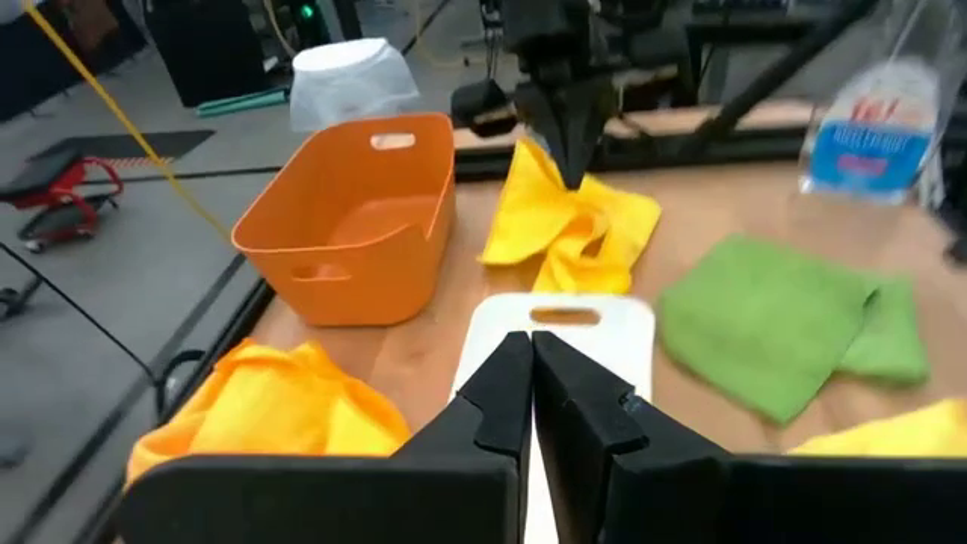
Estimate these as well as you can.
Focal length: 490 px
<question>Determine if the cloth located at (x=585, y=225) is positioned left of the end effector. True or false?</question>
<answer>false</answer>
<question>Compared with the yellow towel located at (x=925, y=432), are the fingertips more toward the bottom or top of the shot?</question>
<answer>The fingertips are closer to the top edge than the yellow towel located at (x=925, y=432).</answer>
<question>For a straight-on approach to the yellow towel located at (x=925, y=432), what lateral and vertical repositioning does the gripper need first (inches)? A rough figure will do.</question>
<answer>11 inches to the right and 6 inches down.</answer>
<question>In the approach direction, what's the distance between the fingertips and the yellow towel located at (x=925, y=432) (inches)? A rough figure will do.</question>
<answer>7 inches ahead.</answer>
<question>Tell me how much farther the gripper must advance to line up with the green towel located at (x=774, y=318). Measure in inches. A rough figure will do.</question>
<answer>11 inches ahead.</answer>
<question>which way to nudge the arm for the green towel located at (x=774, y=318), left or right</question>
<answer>Hmm, right.</answer>
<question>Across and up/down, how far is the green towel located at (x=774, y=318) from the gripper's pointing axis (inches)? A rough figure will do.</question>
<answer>It's 9 inches to the right and 5 inches down.</answer>
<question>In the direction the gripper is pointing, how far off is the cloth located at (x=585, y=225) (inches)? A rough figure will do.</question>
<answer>The cloth located at (x=585, y=225): 15 inches.</answer>
